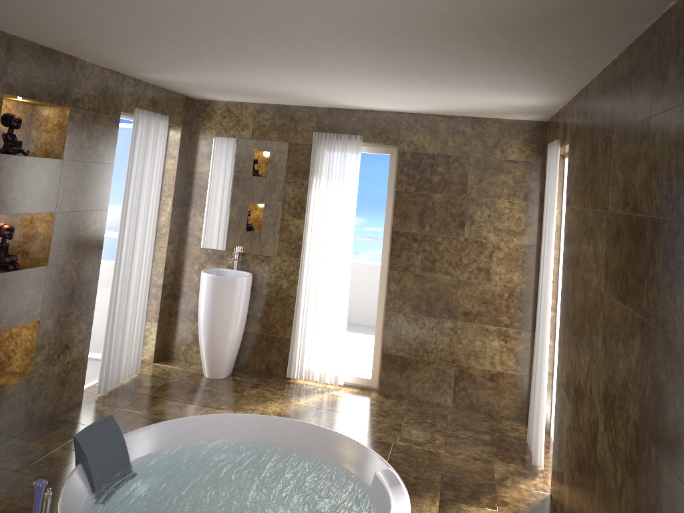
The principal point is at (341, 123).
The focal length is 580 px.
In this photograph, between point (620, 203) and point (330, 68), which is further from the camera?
point (330, 68)

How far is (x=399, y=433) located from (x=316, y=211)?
193 cm

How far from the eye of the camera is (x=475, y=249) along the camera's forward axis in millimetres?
5019

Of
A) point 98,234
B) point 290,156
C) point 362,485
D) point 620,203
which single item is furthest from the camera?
point 290,156

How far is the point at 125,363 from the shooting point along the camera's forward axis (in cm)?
478

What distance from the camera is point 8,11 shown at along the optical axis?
2.90 metres

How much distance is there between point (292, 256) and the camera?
5.35 m

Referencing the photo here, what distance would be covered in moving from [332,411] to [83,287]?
215 cm

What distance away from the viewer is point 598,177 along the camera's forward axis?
289cm

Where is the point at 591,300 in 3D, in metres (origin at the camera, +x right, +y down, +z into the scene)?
(1.23, 0.87, 2.84)

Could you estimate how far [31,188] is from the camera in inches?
145

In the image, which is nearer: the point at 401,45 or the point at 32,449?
the point at 401,45

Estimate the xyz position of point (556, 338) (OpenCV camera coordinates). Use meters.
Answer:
(1.71, 1.70, 4.58)

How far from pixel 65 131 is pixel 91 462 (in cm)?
205

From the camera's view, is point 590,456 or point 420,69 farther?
point 420,69

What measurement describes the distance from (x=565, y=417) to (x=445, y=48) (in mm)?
2235

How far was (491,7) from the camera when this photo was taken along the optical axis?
7.04ft

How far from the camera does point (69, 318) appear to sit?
162 inches

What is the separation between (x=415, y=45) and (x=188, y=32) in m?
1.17

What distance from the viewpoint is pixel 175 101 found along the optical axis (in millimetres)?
5378

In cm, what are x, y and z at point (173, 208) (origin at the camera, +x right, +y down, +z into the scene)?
(-160, 81, 548)

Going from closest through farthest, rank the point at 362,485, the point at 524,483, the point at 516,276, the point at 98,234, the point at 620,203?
the point at 620,203 < the point at 362,485 < the point at 524,483 < the point at 98,234 < the point at 516,276

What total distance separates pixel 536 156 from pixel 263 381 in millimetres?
3103
